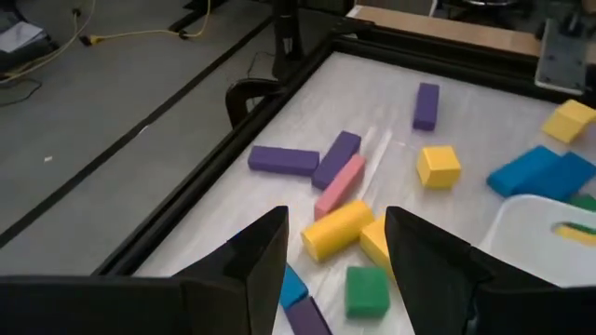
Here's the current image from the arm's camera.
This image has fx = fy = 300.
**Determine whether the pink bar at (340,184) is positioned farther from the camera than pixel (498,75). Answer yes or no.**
No.

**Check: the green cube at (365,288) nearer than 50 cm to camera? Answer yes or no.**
Yes.

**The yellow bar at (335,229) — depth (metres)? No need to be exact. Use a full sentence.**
The yellow bar at (335,229) lies at roughly 0.26 m from the camera.

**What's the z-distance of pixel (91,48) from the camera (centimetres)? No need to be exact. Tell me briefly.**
Pixel (91,48) sits 247 cm from the camera.

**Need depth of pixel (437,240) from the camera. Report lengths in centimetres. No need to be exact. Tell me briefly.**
The distance from the camera to pixel (437,240) is 8 cm.

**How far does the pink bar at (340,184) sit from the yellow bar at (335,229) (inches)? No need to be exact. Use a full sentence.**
In the real scene, the yellow bar at (335,229) and the pink bar at (340,184) are separated by 2 in, point to point.

